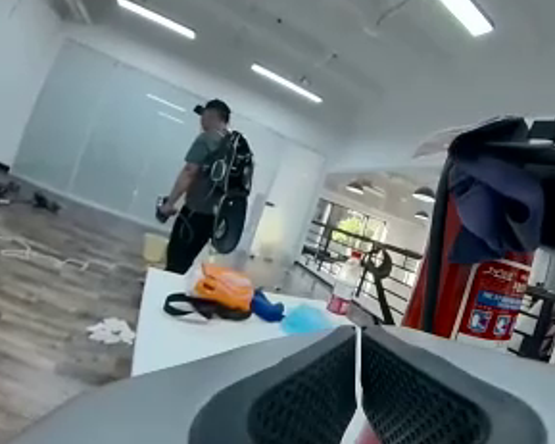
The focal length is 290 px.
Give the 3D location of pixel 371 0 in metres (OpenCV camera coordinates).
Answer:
(1.013, -2.703, 2.807)

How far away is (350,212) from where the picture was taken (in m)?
5.64

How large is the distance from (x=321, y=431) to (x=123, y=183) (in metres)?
5.25

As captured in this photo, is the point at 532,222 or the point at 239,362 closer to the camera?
the point at 239,362

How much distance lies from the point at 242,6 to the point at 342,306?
4812 mm

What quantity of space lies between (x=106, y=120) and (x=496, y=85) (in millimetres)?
5725

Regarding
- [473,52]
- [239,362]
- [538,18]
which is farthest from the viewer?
[473,52]

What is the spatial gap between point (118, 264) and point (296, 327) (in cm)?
276.3

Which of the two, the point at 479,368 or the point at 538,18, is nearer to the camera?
the point at 479,368

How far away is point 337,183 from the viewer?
5.86 meters

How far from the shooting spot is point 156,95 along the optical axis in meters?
4.69

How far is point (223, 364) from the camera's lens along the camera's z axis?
3.44 inches

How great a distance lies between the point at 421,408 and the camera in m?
0.07

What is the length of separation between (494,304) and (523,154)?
15.4 centimetres

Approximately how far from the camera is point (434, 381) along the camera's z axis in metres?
0.07

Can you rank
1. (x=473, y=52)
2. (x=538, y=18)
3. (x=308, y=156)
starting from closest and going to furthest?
(x=538, y=18) → (x=473, y=52) → (x=308, y=156)

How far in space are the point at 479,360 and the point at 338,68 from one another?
5304 millimetres

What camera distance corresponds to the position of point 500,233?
19.1 cm

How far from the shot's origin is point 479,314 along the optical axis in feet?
0.77

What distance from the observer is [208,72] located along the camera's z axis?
16.257 feet

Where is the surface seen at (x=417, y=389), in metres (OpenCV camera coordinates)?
(0.038, 0.051, 0.074)

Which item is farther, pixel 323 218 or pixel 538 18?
pixel 323 218

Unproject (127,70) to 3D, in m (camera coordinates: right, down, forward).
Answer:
(-2.640, -2.429, 4.487)
